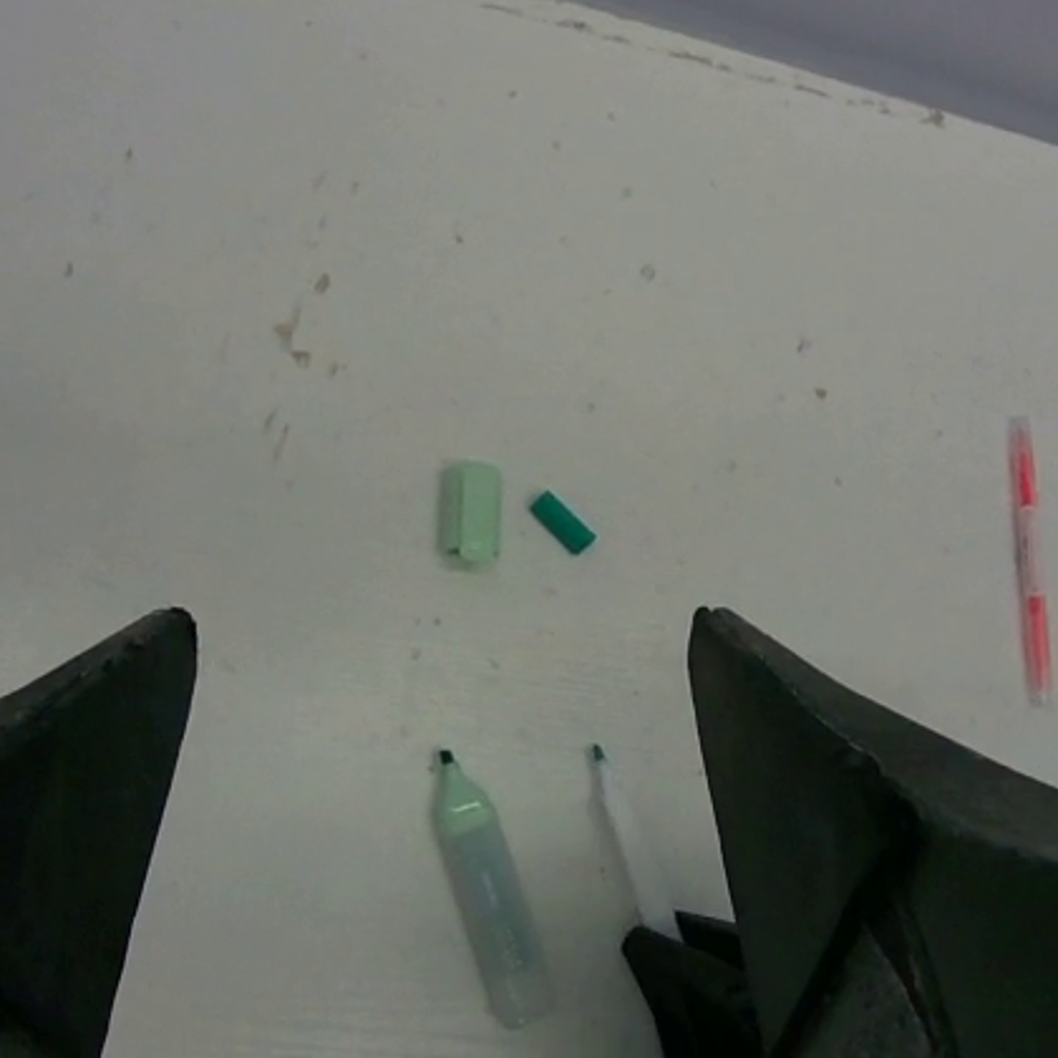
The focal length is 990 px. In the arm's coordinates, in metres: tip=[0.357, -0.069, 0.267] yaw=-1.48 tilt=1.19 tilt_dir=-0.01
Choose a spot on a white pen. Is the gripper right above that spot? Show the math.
White pen: at (648, 882)
Spot straight below the gripper: (315, 733)
Error right in the picture: about 0.137 m
Error up in the picture: about -0.057 m
Picture right, in the arm's axes = (cos(yaw), sin(yaw)) = (cos(-1.48), sin(-1.48)) = (0.091, -0.996)
Picture up, in the arm's axes = (-sin(yaw), cos(yaw)) = (0.996, 0.091)
Move = error right * picture right + error up * picture up = 0.137 * (0.091, -0.996) + (-0.057) * (0.996, 0.091) = (-0.044, -0.142) m
Target = tip + move = (0.357, -0.069) + (-0.044, -0.142) = (0.313, -0.211) m
Length of the move = sqrt((-0.044)^2 + (-0.142)^2) = 0.149 m
Lined up (within 0.02 m)? 0.149 >= 0.02, so no
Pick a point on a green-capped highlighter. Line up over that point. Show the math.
Green-capped highlighter: at (502, 933)
Spot straight below the gripper: (315, 733)
Error right in the picture: about 0.073 m
Error up in the picture: about -0.072 m
Picture right, in the arm's axes = (cos(yaw), sin(yaw)) = (cos(-1.48), sin(-1.48)) = (0.091, -0.996)
Picture up, in the arm's axes = (-sin(yaw), cos(yaw)) = (0.996, 0.091)
Move = error right * picture right + error up * picture up = 0.073 * (0.091, -0.996) + (-0.072) * (0.996, 0.091) = (-0.065, -0.079) m
Target = tip + move = (0.357, -0.069) + (-0.065, -0.079) = (0.292, -0.148) m
Length of the move = sqrt((-0.065)^2 + (-0.079)^2) = 0.102 m
Already lined up (within 0.02 m)? 0.102 >= 0.02, so no
